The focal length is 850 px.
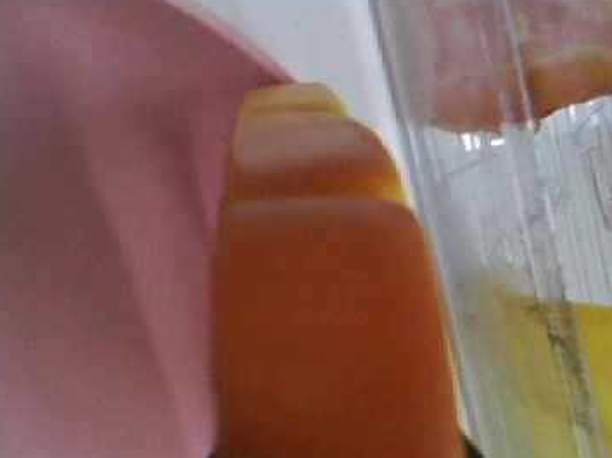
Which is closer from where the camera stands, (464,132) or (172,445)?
(172,445)

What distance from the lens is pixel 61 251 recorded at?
0.184m

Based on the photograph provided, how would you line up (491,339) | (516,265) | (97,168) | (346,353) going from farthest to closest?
(491,339)
(516,265)
(97,168)
(346,353)

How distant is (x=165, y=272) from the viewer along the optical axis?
0.196 m

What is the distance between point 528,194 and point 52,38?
11.5cm

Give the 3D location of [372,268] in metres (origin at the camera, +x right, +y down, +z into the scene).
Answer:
(0.006, 0.003, 0.074)

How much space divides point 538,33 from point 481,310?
84mm

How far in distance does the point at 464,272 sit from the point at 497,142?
1.88 inches

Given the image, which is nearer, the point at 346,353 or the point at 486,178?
the point at 346,353

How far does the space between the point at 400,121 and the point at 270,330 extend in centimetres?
18.4

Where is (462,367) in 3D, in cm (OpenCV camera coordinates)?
(4.8, 4.3, 26.0)

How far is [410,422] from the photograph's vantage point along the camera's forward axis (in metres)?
0.069

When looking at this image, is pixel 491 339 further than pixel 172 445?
Yes

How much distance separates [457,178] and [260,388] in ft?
0.592

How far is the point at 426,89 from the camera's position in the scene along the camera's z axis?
238 millimetres

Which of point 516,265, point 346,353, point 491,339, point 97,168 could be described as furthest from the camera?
point 491,339

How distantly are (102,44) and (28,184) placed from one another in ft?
0.107

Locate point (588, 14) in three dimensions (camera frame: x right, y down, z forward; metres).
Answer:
(0.060, -0.046, 0.182)

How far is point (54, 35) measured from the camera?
6.85 inches

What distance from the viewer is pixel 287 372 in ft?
0.225

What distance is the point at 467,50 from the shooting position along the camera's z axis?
0.216 meters

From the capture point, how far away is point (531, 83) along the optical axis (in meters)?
0.202

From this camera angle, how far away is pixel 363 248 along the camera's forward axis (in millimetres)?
75
